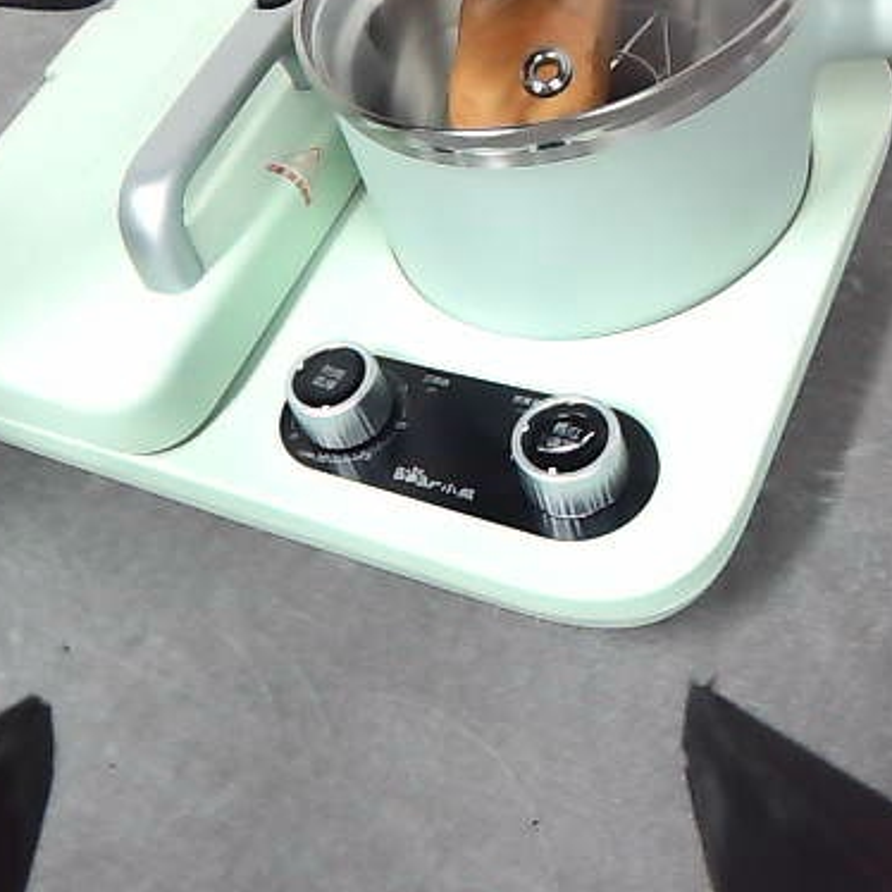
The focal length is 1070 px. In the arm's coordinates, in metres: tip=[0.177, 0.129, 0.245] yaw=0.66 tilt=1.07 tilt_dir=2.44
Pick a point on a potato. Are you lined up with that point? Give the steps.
Potato: at (535, 34)
Going straight down, the gripper lands: below the picture
Error right in the picture ≈ 0.025 m
Error up in the picture ≈ 0.252 m
Picture right, in the arm's axes = (cos(yaw), sin(yaw)) = (cos(0.66), sin(0.66)) = (0.790, 0.613)
Picture up, in the arm's axes = (-sin(yaw), cos(yaw)) = (-0.613, 0.790)
Move = error right · picture right + error up · picture up = 0.025 · (0.790, 0.613) + 0.252 · (-0.613, 0.790) = (-0.135, 0.214) m
Target = tip + move = (0.177, 0.129) + (-0.135, 0.214) = (0.042, 0.343) m
Distance to move = √((-0.135)² + 0.214²) = 0.253 m
Lined up (within 0.02 m)? 0.253 ≥ 0.02, so no
